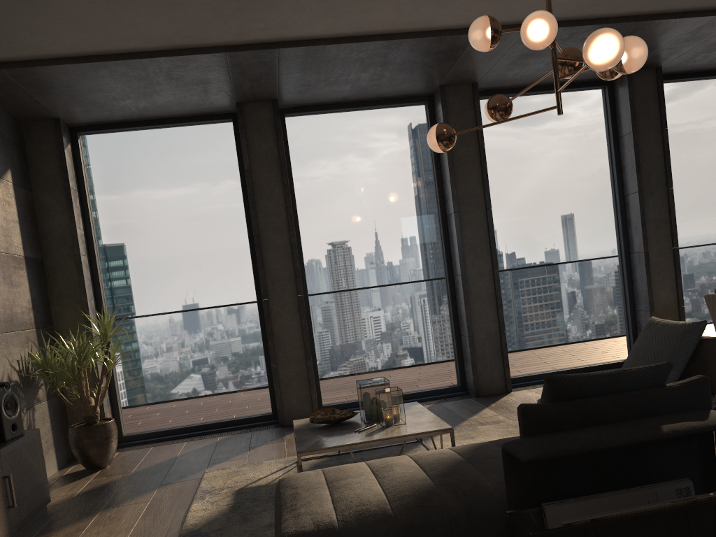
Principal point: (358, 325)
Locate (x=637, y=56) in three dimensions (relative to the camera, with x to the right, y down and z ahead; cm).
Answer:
(146, -140, 323)

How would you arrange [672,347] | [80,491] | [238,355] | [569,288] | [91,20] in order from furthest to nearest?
[569,288]
[238,355]
[80,491]
[91,20]
[672,347]

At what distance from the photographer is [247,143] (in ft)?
18.6

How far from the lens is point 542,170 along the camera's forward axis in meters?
6.33

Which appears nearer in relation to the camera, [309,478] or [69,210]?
[309,478]

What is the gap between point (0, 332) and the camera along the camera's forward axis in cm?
445

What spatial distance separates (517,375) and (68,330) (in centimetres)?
435

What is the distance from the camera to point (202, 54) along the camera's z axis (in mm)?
4434

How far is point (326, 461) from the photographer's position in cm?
436

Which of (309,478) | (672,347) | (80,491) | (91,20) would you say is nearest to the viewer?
(309,478)

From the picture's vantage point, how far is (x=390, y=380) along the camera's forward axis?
20.4ft

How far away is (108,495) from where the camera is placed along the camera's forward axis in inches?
168

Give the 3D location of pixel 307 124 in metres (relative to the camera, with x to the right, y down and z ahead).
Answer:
(-0.49, -1.94, 5.99)

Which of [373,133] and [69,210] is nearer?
[69,210]

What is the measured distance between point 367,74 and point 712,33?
302cm

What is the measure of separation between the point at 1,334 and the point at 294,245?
2492 millimetres

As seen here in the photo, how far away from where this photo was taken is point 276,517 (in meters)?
2.58

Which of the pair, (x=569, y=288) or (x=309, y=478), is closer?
(x=309, y=478)

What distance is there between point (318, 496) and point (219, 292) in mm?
3717

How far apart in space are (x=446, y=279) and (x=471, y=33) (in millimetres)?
2991

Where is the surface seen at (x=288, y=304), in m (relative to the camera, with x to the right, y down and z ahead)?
(-0.65, -0.19, 5.78)

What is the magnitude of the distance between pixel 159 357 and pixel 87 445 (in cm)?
121

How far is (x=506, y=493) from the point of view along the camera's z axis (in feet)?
7.59
